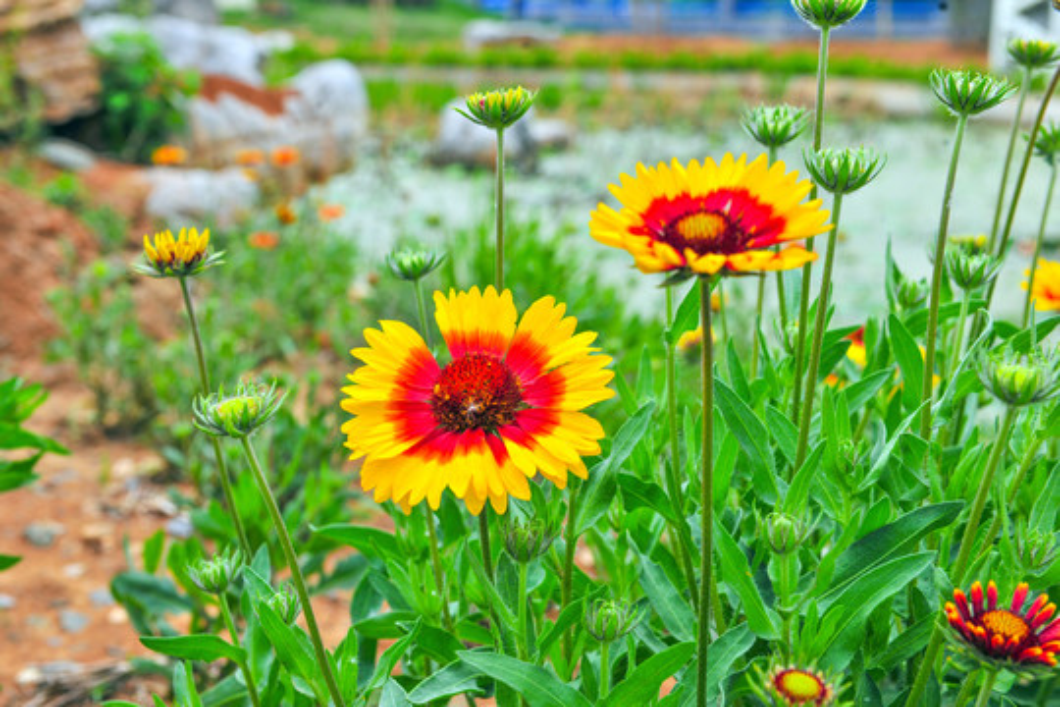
I'm checking: the dark red flower center at (713, 222) further than 800mm from the camera?
(1) No (2) Yes
-> (1)
What's the range from the camera to the green flower bud at (236, 409)?
(1) 1004mm (2) 467mm (3) 685mm
-> (2)
How far from the camera would you say the green leaf at (888, 544) is?
(1) 891mm (2) 486mm
-> (2)
Report the depth value at the green stem at (809, 244).
(1) 1047mm (2) 514mm (3) 2130mm
-> (2)
How far does the camera sit from pixel (858, 554)?
(1) 64mm (2) 126mm (3) 249mm (4) 493mm
-> (4)
Let me know whether pixel (633, 203) is farther from the camera than 300mm.
(1) No (2) Yes
-> (2)
Tell me the distance from the camera to pixel (542, 415).
(1) 479mm (2) 283mm
-> (1)
